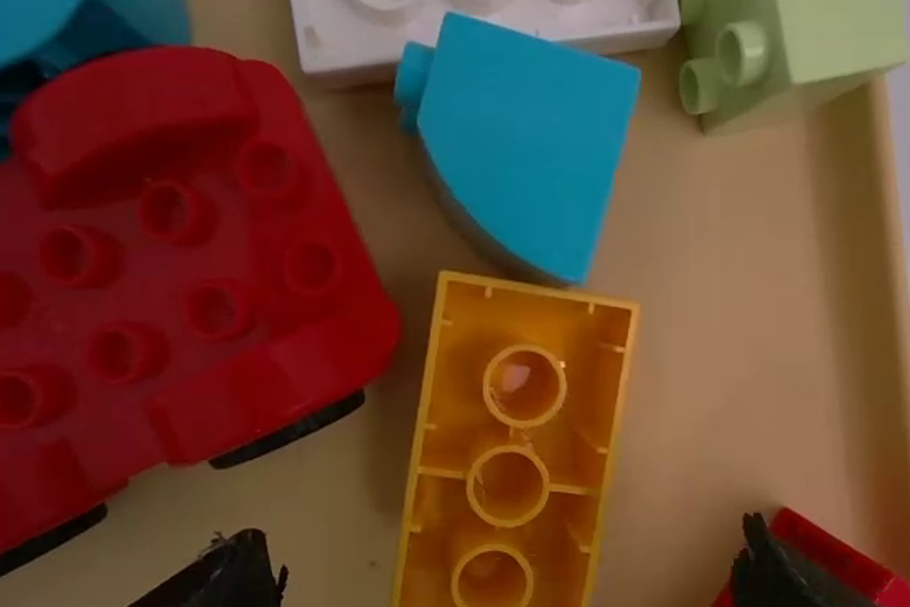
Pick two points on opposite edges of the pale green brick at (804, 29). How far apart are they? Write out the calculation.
Physical size ≈ 3.6 cm
Endpoints: (684, 33), (904, 26)
Size in the image = √((904 − 684)² + (33 − 26)²) = 220 px
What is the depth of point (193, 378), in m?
0.09
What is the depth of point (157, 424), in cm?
9.7
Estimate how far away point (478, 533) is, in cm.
10.6
